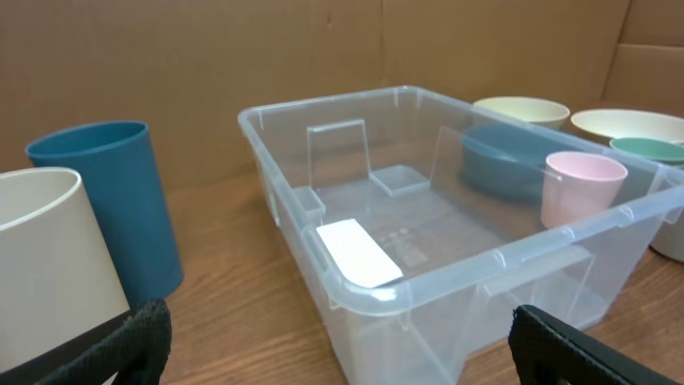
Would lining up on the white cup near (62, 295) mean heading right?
no
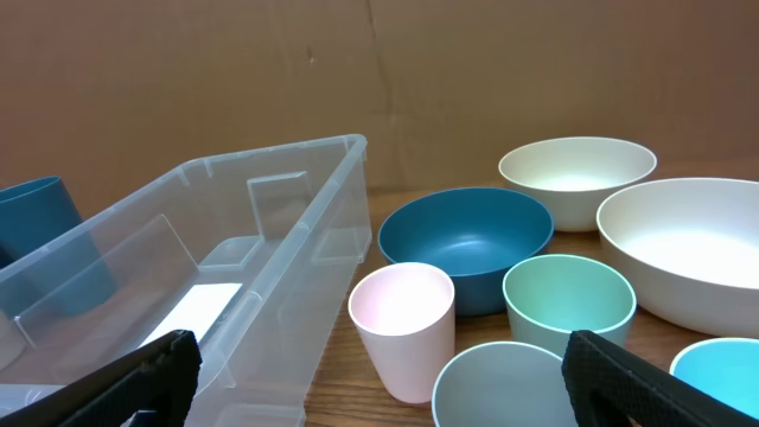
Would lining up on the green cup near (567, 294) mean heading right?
yes
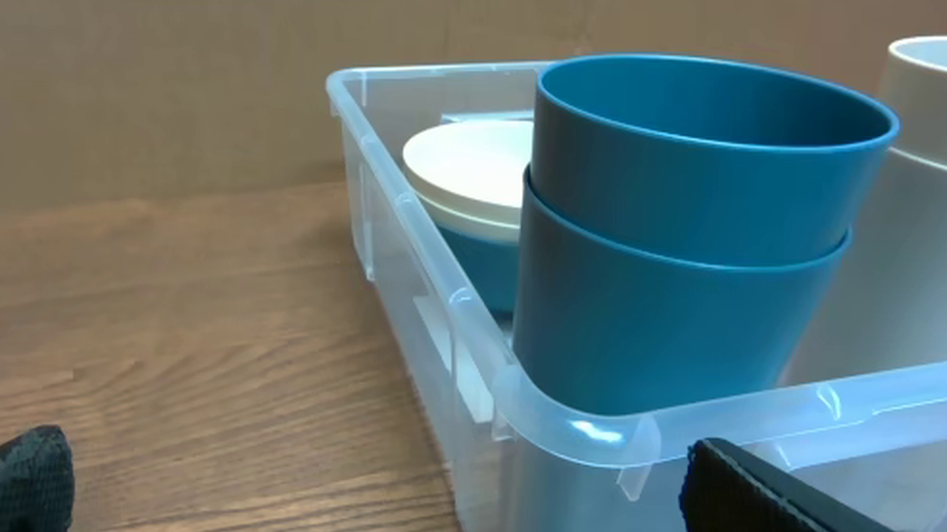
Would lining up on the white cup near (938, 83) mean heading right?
yes
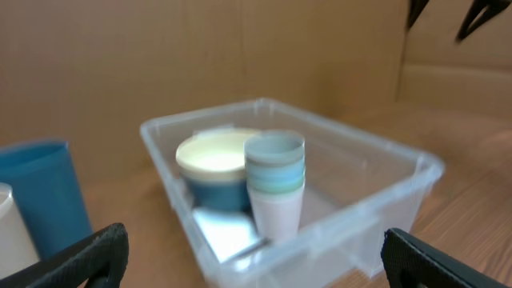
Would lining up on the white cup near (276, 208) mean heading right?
yes
